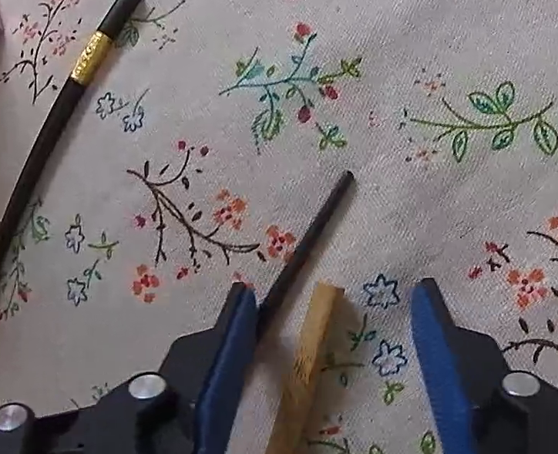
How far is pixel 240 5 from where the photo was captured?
0.149 metres

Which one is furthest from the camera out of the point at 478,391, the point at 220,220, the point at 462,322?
the point at 220,220

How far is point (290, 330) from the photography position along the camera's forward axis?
0.427ft

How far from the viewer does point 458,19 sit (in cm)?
12.6

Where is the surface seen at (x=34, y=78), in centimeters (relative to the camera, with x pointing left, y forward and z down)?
(10.5, 17.5, -5.9)

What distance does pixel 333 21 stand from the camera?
13.8 centimetres

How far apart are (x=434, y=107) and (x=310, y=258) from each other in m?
0.055

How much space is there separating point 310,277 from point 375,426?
45 mm

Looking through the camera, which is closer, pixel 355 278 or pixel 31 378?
pixel 355 278

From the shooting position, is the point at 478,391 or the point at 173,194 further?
the point at 173,194

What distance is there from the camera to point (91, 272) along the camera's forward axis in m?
0.152

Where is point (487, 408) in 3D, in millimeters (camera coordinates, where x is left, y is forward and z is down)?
(-35, 73, 33)

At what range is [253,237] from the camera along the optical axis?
0.449 feet

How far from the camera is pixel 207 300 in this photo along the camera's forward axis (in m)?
0.138

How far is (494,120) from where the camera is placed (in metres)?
0.120

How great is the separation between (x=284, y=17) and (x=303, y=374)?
0.358ft

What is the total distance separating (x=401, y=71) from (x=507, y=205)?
0.049 meters

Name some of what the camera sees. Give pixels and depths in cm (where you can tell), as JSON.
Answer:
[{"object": "gold band", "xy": [92, 58]}, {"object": "thin black chopstick", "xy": [308, 237], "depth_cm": 13.1}]
